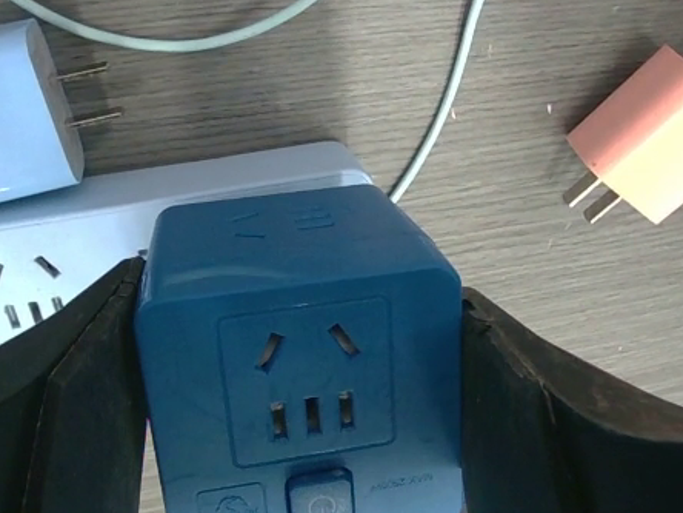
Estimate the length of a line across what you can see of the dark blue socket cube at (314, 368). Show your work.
Actual size ≈ 5.5 cm
Edges: (147, 396), (458, 344)
Size in the image = sqrt((458 - 147)^2 + (396 - 344)^2) = 315 px
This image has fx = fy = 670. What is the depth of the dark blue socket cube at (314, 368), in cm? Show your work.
Depth = focal length * actual size / size in the image = 670 * 5.5 / 315 = 11.7 cm
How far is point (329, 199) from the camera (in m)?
0.153
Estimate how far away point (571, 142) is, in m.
0.221
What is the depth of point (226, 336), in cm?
11.4
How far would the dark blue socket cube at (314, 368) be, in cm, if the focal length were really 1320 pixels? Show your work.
Depth = focal length * actual size / size in the image = 1320 * 5.5 / 315 = 23.0 cm
